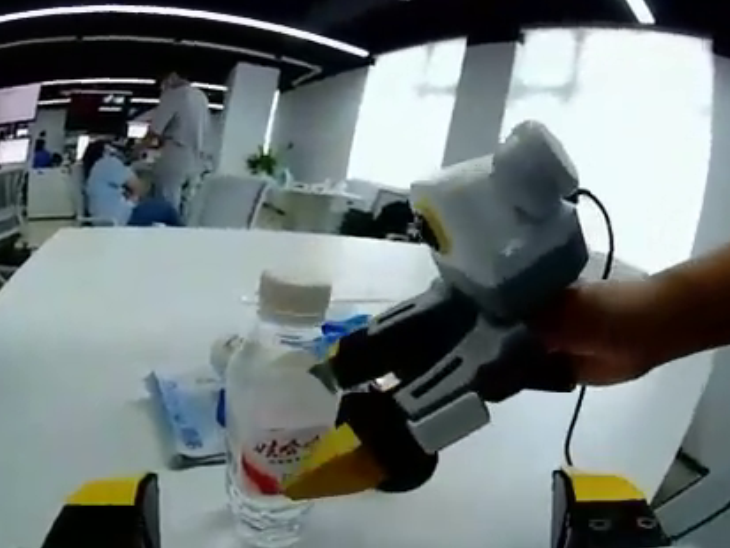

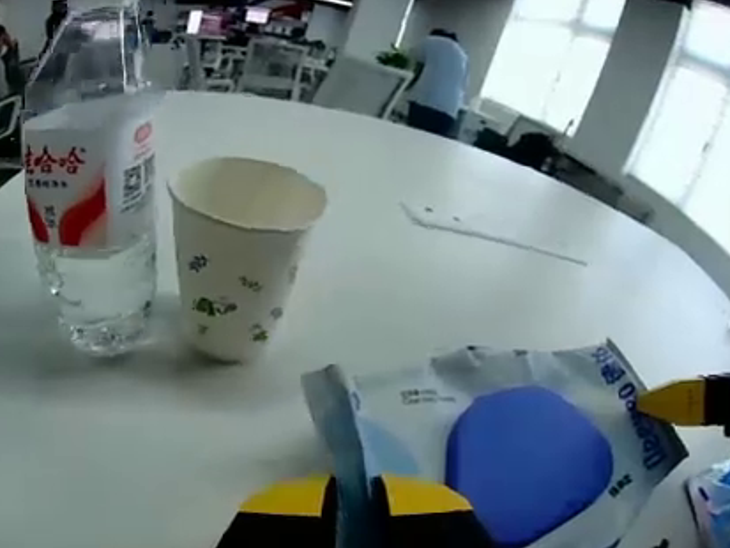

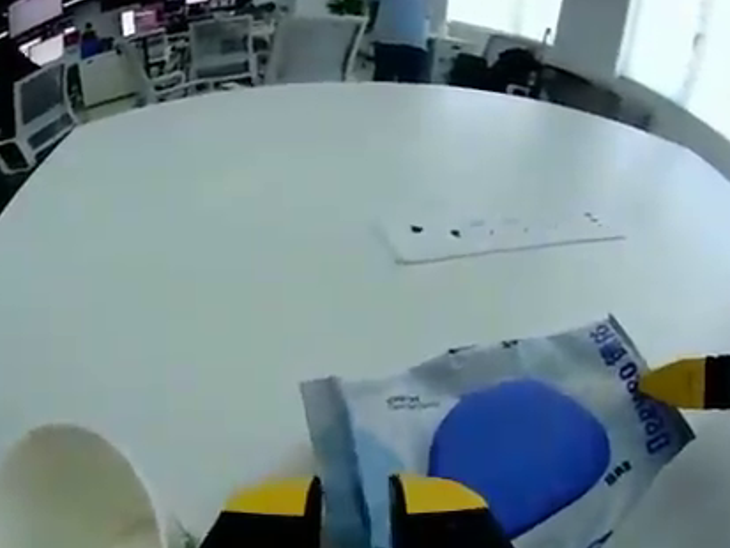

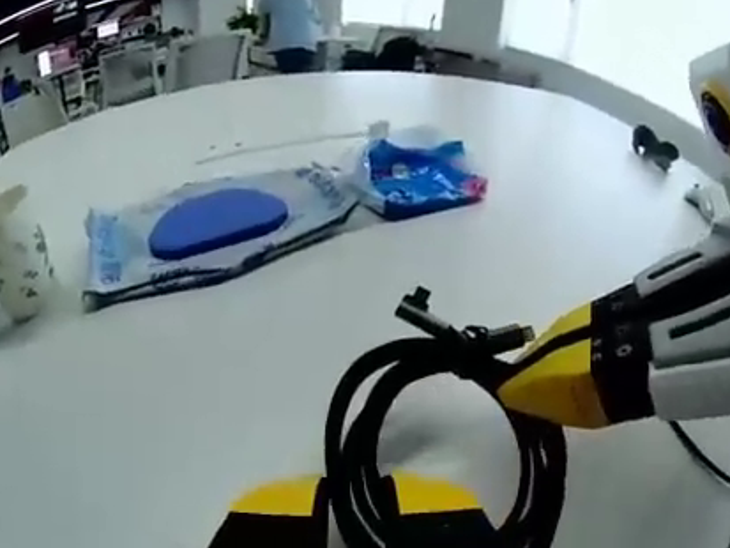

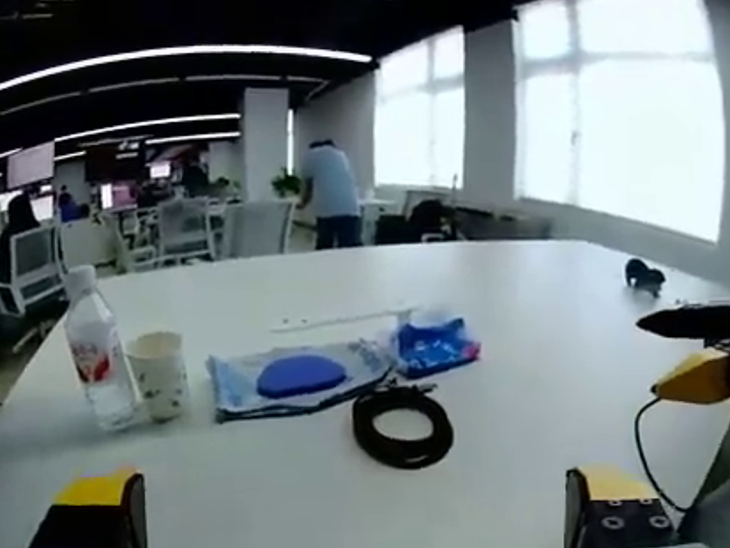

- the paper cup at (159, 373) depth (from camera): 33 cm
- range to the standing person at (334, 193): 321 cm
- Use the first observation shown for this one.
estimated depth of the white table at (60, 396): 26 cm
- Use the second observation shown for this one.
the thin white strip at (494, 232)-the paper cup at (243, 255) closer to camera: The paper cup
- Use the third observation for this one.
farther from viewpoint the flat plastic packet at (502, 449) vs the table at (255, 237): The table
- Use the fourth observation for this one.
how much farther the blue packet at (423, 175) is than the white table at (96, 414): 20 cm
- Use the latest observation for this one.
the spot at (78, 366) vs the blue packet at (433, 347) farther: The blue packet at (433, 347)
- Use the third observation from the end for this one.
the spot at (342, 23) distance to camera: 132 cm
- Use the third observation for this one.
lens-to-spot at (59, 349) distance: 18 cm
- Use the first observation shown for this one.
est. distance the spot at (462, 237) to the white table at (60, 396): 37 cm
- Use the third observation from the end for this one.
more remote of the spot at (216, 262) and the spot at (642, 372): The spot at (216, 262)
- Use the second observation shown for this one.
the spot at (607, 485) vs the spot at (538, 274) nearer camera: The spot at (607, 485)
